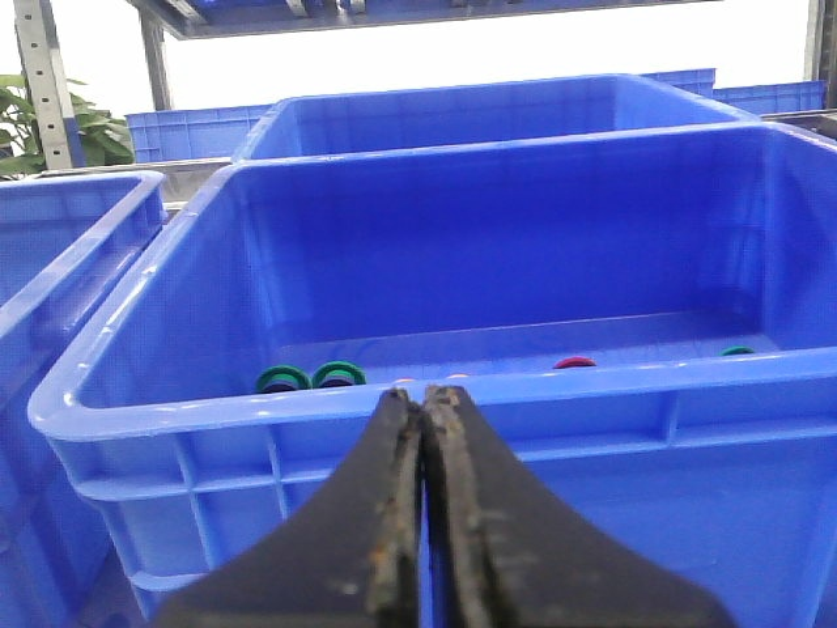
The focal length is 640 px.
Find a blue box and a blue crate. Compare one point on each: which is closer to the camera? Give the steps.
Blue box: at (199, 134), depth ~ 149.3 cm
Blue crate: at (413, 118), depth ~ 79.7 cm
Comparison: 79.7 < 149.3
Closer to the camera: blue crate
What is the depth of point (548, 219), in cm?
51.3
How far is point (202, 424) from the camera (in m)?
0.20
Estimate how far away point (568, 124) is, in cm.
81.1
